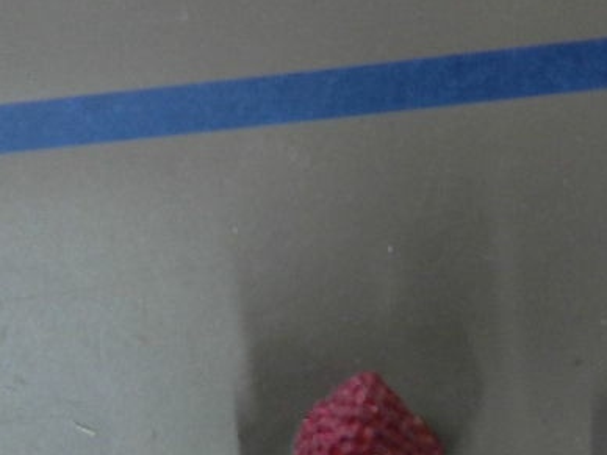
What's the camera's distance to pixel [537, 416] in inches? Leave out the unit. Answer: 6.2
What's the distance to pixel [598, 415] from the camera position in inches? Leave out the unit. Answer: 6.2
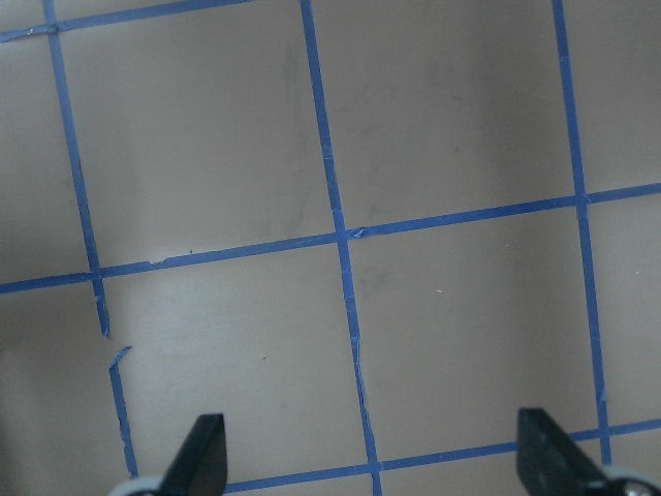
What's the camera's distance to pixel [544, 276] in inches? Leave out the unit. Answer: 18.6
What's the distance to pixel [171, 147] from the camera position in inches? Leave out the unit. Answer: 18.1
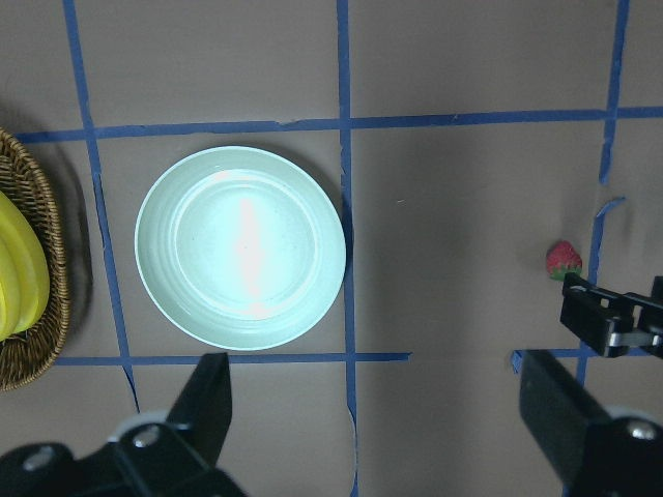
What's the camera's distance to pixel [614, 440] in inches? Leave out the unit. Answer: 3.9
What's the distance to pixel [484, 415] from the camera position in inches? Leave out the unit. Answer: 20.5
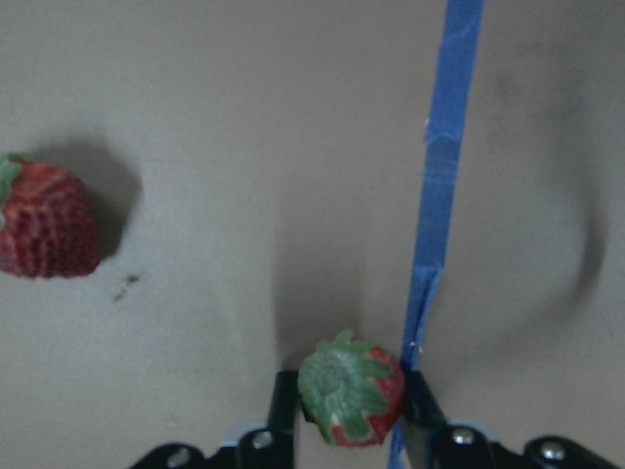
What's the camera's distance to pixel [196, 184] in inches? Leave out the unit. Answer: 5.3
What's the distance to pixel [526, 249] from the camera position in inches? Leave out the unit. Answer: 5.6
